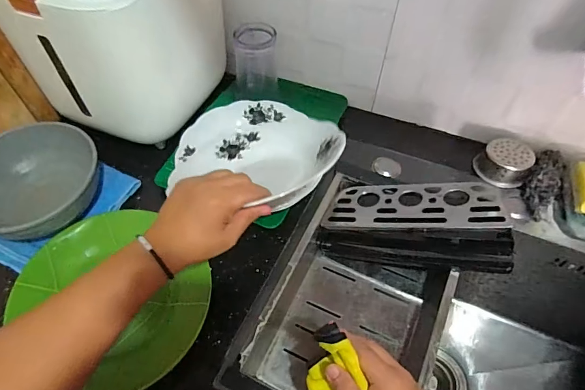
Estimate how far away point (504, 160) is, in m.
0.539
